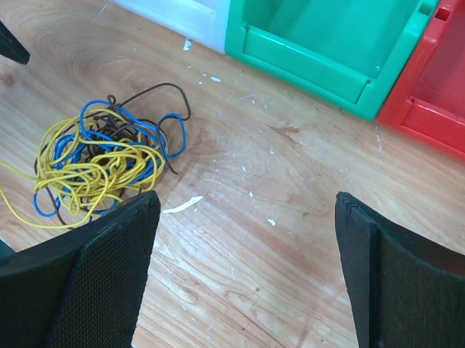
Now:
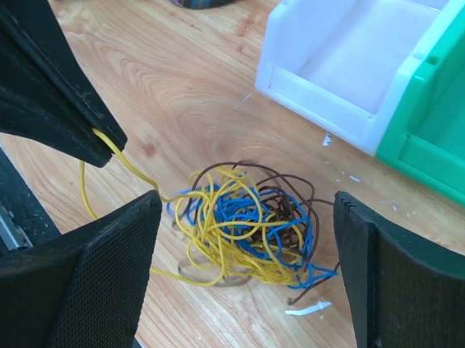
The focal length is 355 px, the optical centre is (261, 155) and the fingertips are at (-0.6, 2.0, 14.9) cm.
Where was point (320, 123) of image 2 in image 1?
[171, 27]
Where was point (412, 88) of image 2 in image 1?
out of view
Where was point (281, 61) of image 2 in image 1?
out of view
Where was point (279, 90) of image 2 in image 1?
out of view
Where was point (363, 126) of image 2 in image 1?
[208, 23]
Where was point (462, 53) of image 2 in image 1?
out of view
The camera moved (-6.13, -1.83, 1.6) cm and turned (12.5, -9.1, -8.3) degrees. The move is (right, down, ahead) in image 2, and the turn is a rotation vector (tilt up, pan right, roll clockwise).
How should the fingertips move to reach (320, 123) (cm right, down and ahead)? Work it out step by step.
Same point in image 1: (171, 27)
Lens distortion: small
Without the rotation = (171, 27) rotated by (-12.5, 9.1, 8.3) degrees = (245, 104)
Parallax in x = 245 - 320 = -75 px
Pixels from centre = 245 - 261 = -16 px
Depth = (focal length × move right - pixels from centre × move ahead) / parallax = (355 × (-6.13) - (-16) × 1.6) / (-75) = (-2176.15 - (-25.6)) / (-75) = -2150.55 / (-75) = 28.7 cm
Right of the camera = (x - centre x) × depth / focal length = (320 - 261) × 28.7 / 355 = 4.8 cm
Down from the camera = (y - centre y) × depth / focal length = (123 - 155) × 28.7 / 355 = -2.6 cm
Offset = (right, down, depth) - fingertips = (4.8, -2.6, 28.7) - (-0.6, 2.0, 14.9) = (5.4, -4.6, 13.8) cm
Between the fingers? no
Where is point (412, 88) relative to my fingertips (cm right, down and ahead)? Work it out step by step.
Same point in image 1: out of view, so can't triangulate
Depth by eye ≈ 22.7 cm
Right of the camera = (x - centre x) × depth / focal length = (412 - 261) × 22.7 / 355 = 9.7 cm
Down from the camera = (y - centre y) × depth / focal length = (88 - 155) × 22.7 / 355 = -4.3 cm
Offset = (right, down, depth) - fingertips = (9.7, -4.3, 22.7) - (-0.6, 2.0, 14.9) = (10.3, -6.3, 7.8) cm
Between the fingers? no
